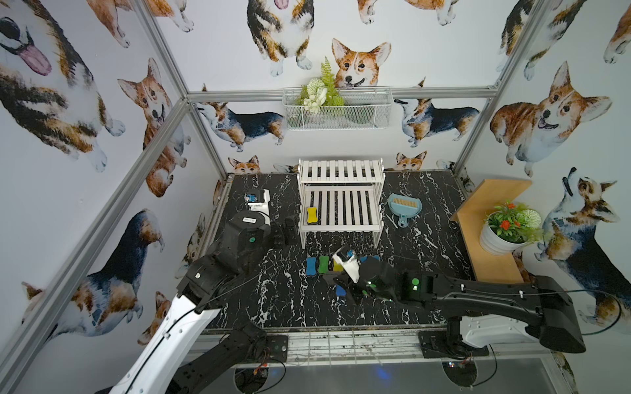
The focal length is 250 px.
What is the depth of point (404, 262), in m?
0.94
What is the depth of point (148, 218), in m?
0.74
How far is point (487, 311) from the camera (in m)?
0.48
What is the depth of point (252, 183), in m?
1.21
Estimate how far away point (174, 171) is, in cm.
86.9
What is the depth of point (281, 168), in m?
1.26
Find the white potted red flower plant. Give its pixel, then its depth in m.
(505, 230), 0.777 m
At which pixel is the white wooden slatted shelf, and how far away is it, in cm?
(336, 196), 98.2 cm
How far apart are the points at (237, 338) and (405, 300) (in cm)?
43.1
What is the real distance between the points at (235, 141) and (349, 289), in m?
0.85
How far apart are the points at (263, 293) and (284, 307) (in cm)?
9.3
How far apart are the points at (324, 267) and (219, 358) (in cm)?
43.5
